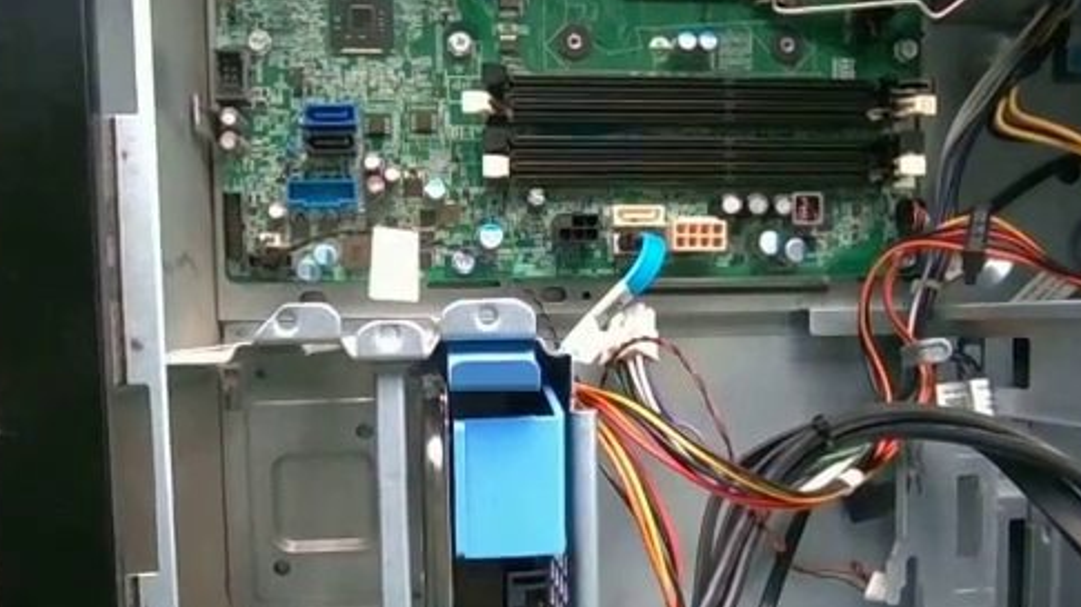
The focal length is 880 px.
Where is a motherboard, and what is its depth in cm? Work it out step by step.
Position in the image: (508, 52)
Edge pixels: (214, 62), (919, 62)
Size in pixels = 919 - 214 = 705 px
True size ≈ 24.9 cm
Depth = focal length × true size / size in pixels = 880 × 24.9 / 705 = 31.1 cm
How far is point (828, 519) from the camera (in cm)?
34.1
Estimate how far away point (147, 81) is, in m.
0.148
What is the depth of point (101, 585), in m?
0.144
